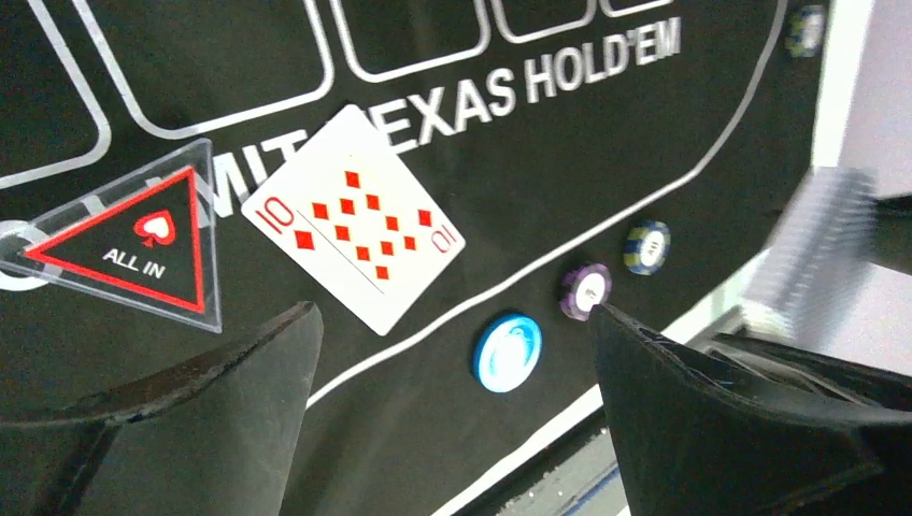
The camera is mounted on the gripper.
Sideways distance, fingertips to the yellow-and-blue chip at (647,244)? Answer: About 13.9 cm right.
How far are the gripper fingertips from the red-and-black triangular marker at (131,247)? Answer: I estimate 10.9 cm.
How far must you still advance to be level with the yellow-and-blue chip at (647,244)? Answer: 13.8 cm ahead.
